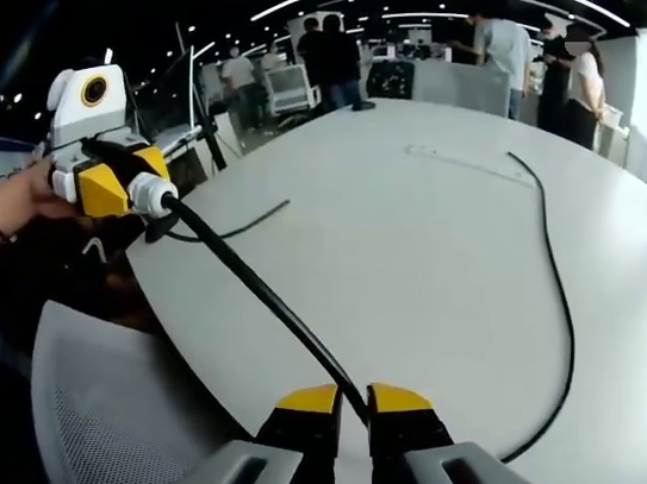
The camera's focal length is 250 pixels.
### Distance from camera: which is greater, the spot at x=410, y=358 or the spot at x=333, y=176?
Of the spot at x=410, y=358 and the spot at x=333, y=176, the one with the larger depth is the spot at x=333, y=176.

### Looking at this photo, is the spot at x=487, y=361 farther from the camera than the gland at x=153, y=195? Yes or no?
Yes

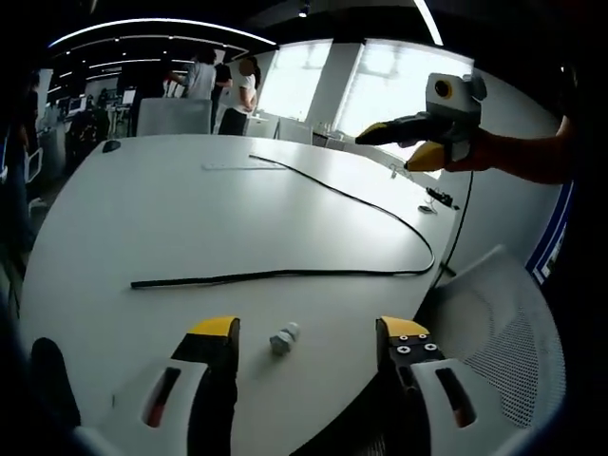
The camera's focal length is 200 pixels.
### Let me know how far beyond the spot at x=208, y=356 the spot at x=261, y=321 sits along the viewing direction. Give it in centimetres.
In this image, the spot at x=261, y=321 is behind the spot at x=208, y=356 by roughly 12.6 centimeters.

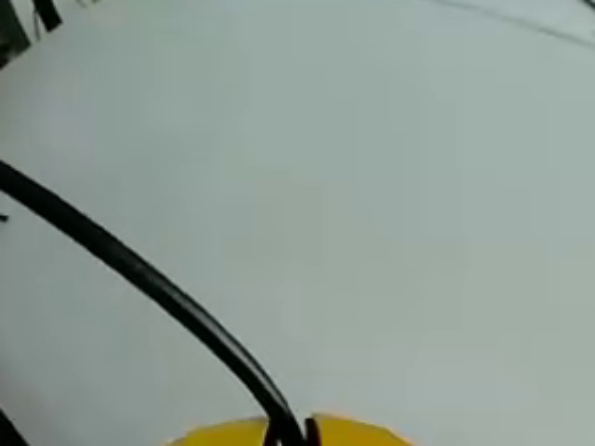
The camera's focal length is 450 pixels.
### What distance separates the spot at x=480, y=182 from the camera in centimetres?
In this image, the depth of the spot at x=480, y=182 is roughly 29.6 centimeters.

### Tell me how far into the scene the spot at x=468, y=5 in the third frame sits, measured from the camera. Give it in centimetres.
The spot at x=468, y=5 in the third frame is at a depth of 46.1 centimeters.

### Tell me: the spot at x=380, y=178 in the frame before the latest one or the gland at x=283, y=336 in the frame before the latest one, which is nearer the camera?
For the spot at x=380, y=178 in the frame before the latest one versus the gland at x=283, y=336 in the frame before the latest one, closer to the camera is the gland at x=283, y=336 in the frame before the latest one.

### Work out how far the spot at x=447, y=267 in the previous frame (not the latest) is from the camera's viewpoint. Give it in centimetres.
Measured from the camera, the spot at x=447, y=267 in the previous frame (not the latest) is 198.2 centimeters away.

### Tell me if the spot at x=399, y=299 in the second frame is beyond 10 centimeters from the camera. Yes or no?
Yes

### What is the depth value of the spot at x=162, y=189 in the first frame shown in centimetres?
The image puts the spot at x=162, y=189 in the first frame shown at a depth of 10.1 centimeters.

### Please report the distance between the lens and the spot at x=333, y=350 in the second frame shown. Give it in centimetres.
The estimated depth of the spot at x=333, y=350 in the second frame shown from the camera is 18.5 centimeters.

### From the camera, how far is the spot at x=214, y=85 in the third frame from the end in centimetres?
The image puts the spot at x=214, y=85 in the third frame from the end at a depth of 327.0 centimeters.

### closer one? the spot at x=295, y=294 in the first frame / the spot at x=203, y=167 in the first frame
Looking at the spot at x=295, y=294 in the first frame and the spot at x=203, y=167 in the first frame, what sits nearer the lens is the spot at x=295, y=294 in the first frame.

